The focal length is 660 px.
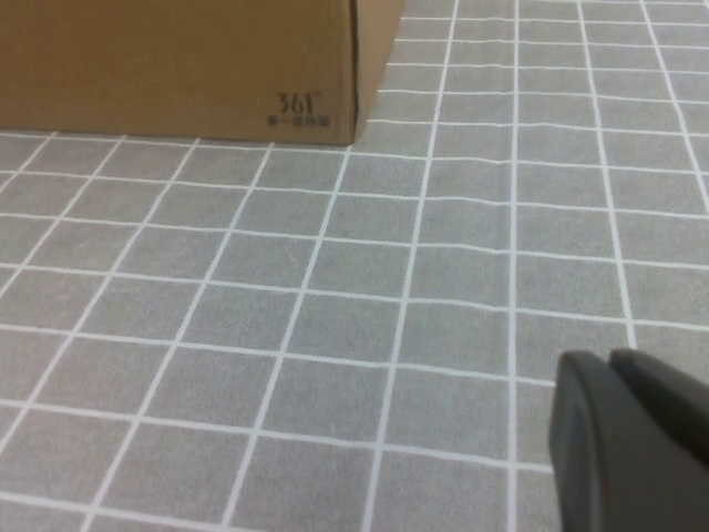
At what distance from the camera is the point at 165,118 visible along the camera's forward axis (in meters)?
0.413

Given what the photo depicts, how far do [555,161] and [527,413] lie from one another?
17.8 centimetres

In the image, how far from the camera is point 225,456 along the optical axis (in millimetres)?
251

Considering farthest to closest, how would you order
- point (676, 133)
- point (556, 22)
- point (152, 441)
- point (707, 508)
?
1. point (556, 22)
2. point (676, 133)
3. point (152, 441)
4. point (707, 508)

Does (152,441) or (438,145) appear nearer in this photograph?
(152,441)

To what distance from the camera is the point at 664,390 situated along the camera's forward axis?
0.330ft

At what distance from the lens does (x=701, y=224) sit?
0.334 metres

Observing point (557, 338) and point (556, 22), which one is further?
point (556, 22)

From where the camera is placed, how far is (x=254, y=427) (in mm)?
260

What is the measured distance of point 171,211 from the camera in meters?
0.366

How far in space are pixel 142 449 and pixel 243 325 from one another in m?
0.070

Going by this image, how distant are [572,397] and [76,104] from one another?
39.3 cm

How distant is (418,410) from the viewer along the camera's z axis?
0.261 metres

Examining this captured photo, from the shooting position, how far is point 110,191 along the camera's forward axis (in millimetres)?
383

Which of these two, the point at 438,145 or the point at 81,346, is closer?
the point at 81,346

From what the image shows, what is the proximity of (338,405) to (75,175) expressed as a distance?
0.233m

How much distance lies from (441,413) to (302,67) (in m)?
0.213

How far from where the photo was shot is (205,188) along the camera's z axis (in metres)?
0.380

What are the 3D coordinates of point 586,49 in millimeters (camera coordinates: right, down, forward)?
(172, -161, 480)

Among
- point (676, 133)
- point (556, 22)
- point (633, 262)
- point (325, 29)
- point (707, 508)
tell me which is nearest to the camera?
point (707, 508)

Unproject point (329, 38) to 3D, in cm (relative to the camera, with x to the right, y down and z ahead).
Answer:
(-0.8, -12.6, 35.7)

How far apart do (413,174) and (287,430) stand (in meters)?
0.179

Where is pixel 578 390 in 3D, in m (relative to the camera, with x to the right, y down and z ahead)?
(0.036, 0.018, 0.103)
